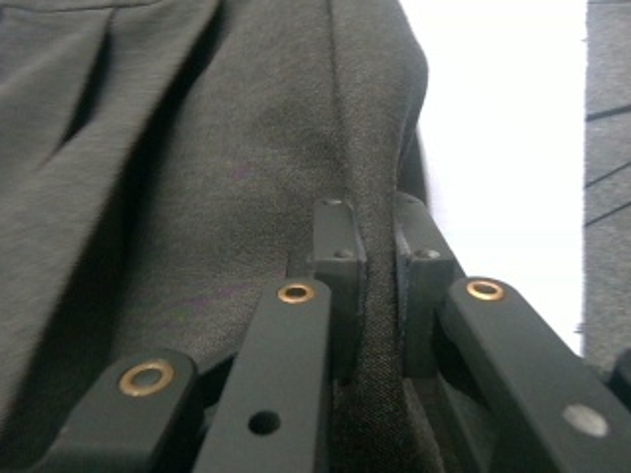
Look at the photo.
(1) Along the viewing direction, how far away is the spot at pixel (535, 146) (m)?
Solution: The depth is 0.164 m.
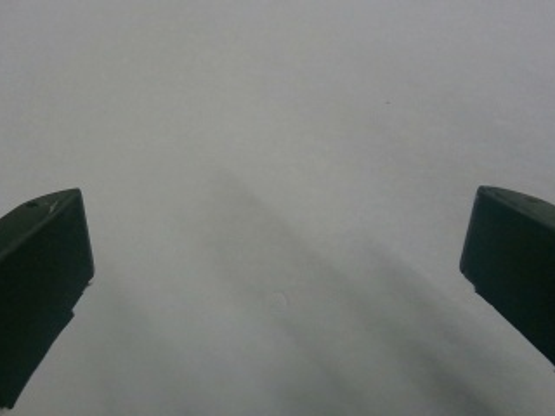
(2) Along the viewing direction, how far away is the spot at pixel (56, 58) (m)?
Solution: The depth is 0.207 m.
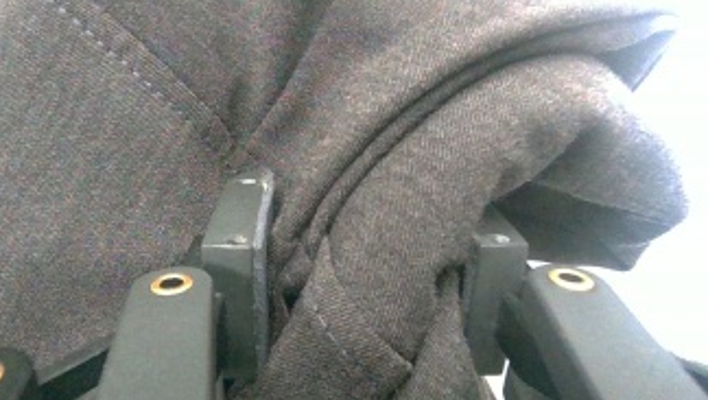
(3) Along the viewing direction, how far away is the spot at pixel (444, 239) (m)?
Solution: The depth is 0.088 m.
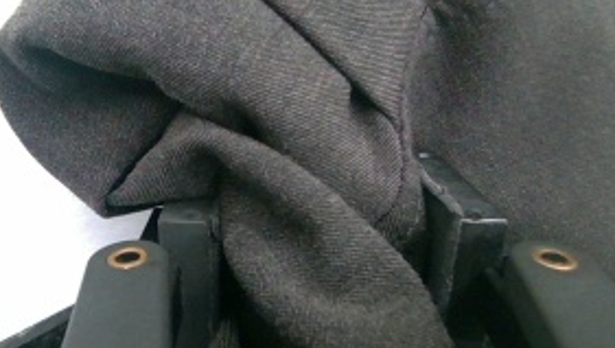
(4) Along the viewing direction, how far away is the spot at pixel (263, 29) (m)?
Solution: The depth is 0.075 m.
